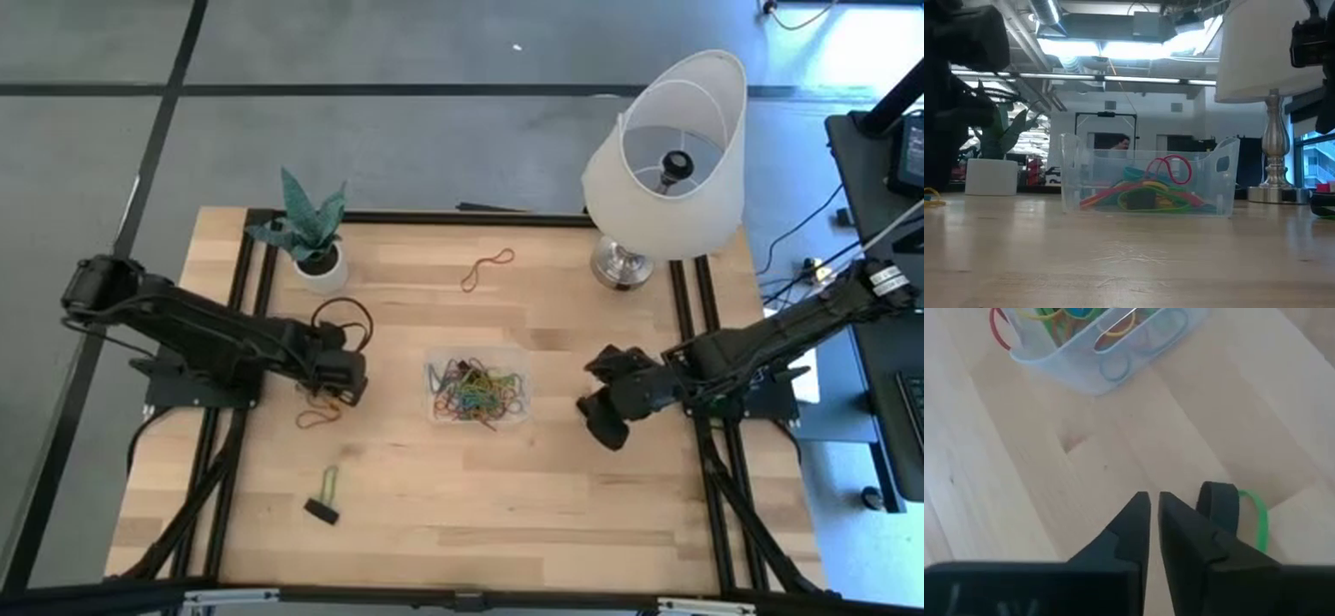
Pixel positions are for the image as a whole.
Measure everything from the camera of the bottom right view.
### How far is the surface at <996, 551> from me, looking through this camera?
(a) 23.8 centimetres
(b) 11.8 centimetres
a

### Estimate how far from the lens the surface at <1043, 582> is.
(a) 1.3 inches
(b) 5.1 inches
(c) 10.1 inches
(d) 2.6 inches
a

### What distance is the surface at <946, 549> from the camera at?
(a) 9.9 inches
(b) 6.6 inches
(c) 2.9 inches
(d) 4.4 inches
a

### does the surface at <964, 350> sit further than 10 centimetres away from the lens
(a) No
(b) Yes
b

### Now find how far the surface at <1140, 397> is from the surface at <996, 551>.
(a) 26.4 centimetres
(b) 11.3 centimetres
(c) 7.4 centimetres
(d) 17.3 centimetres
d

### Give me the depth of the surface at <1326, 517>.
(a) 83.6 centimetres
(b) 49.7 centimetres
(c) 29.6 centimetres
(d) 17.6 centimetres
d

